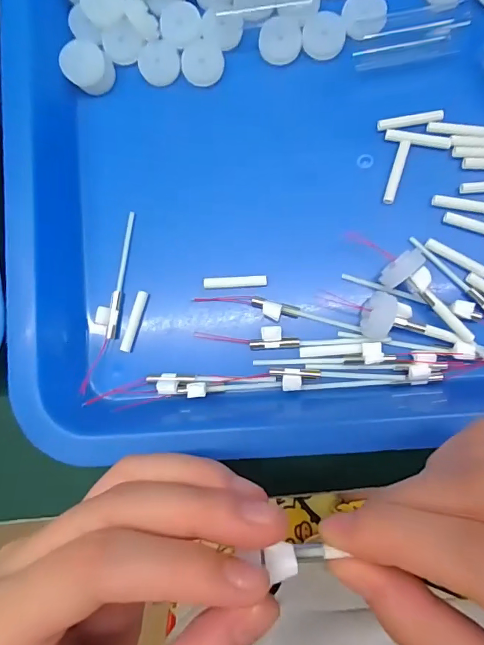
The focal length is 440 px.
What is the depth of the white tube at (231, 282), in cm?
21.1
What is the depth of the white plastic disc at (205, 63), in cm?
22.0
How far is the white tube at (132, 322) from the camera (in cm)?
21.2
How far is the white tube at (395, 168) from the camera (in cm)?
20.7
